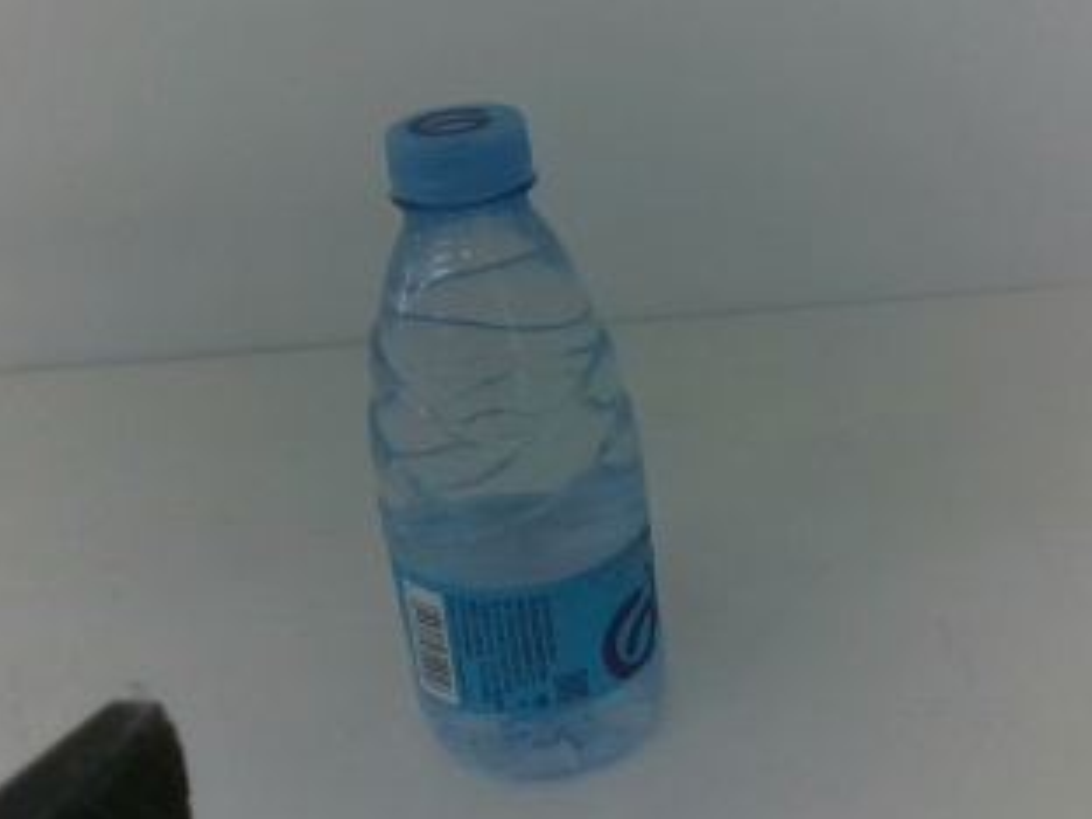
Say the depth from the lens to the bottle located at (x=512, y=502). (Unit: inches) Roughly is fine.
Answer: Depth: 14 in.
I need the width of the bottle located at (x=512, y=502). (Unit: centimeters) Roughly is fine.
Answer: 6 cm
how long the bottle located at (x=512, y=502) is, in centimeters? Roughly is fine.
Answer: Around 16 cm, longest side.
